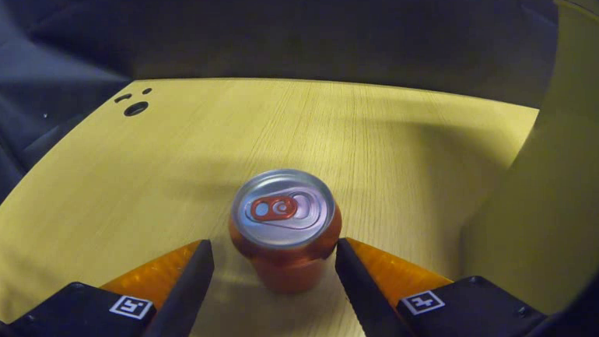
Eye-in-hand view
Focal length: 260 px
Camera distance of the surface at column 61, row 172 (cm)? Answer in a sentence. The distance between the lens and the surface at column 61, row 172 is 29.9 cm.
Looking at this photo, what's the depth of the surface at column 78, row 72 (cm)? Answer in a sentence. The camera is separated from the surface at column 78, row 72 by 39.7 cm.
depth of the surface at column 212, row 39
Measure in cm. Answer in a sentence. In camera coordinates, the surface at column 212, row 39 has a depth of 34.8 cm.
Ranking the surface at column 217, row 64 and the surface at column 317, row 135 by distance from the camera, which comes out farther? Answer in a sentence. Of the surface at column 217, row 64 and the surface at column 317, row 135, the camera is farther from the surface at column 217, row 64.
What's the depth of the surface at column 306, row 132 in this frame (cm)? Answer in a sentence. Along the camera's viewing axis, the surface at column 306, row 132 is 33.4 cm out.
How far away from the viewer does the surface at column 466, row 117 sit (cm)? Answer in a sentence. From the lens, the surface at column 466, row 117 is about 35.3 cm away.
